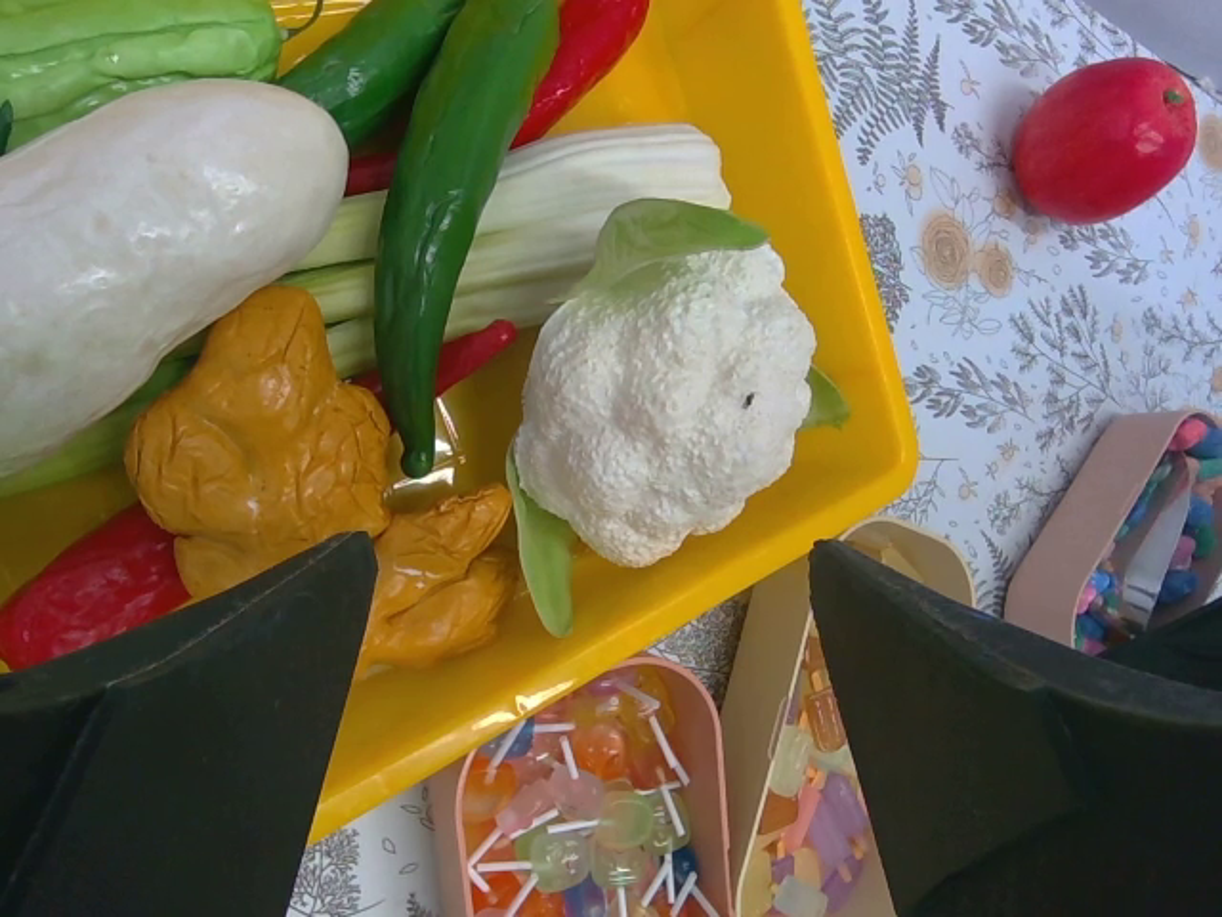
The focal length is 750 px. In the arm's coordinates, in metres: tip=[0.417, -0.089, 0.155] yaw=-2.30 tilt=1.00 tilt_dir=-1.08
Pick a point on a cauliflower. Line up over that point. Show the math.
Cauliflower: at (669, 392)
Spot straight below the gripper: (449, 532)
Gap right in the picture ≈ 0.048 m
Gap up in the picture ≈ 0.042 m
Picture right, in the arm's axes = (cos(yaw), sin(yaw)) = (cos(-2.30), sin(-2.30)) = (-0.666, -0.746)
Picture up, in the arm's axes = (-sin(yaw), cos(yaw)) = (0.746, -0.666)
Move = gap right × picture right + gap up × picture up = 0.048 × (-0.666, -0.746) + 0.042 × (0.746, -0.666) = (-0.001, -0.064) m
Target = tip + move = (0.417, -0.089) + (-0.001, -0.064) = (0.416, -0.153) m
Length of the move = √((-0.001)² + (-0.064)²) = 0.064 m
Lined up already (within 0.02 m)? 0.064 ≥ 0.02, so no
